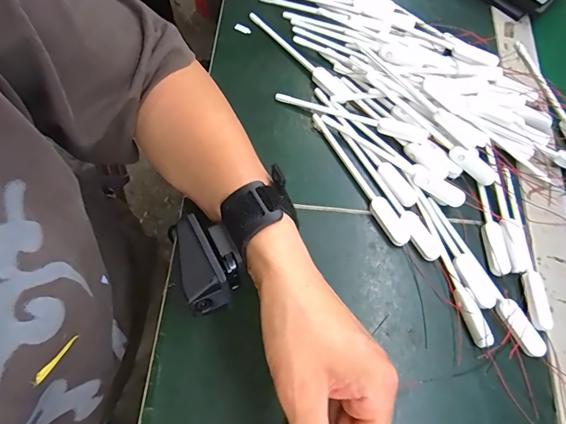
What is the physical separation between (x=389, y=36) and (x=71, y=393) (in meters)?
0.430

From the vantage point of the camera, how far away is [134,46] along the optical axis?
286 mm

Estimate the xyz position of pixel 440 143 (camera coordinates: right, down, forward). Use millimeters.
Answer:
(142, -62, 354)

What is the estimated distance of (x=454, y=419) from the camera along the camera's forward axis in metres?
0.285

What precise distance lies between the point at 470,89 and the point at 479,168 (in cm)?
7.6

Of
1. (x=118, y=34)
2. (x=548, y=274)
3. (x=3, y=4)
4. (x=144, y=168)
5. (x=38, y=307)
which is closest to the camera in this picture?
(x=3, y=4)

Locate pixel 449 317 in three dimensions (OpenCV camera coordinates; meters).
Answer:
(0.133, 0.083, 0.311)

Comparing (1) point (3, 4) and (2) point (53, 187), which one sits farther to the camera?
(2) point (53, 187)

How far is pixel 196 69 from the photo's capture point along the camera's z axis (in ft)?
1.053

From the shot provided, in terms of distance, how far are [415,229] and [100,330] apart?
0.878ft

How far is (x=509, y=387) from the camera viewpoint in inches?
11.51

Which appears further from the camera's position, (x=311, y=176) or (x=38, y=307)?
(x=311, y=176)

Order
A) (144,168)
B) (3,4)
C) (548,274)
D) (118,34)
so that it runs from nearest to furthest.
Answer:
(3,4), (118,34), (548,274), (144,168)

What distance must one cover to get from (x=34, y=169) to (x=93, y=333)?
0.452 ft

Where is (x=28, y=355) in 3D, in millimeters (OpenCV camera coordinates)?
(-156, 88, 244)

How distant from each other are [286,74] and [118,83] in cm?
17.1

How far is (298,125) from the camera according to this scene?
1.228 feet

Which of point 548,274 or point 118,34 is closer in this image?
point 118,34

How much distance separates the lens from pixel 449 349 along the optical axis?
30.3 centimetres

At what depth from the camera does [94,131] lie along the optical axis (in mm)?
287

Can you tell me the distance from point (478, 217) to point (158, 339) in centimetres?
28.3

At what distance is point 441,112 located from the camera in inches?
13.57

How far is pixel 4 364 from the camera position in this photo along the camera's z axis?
0.229 m
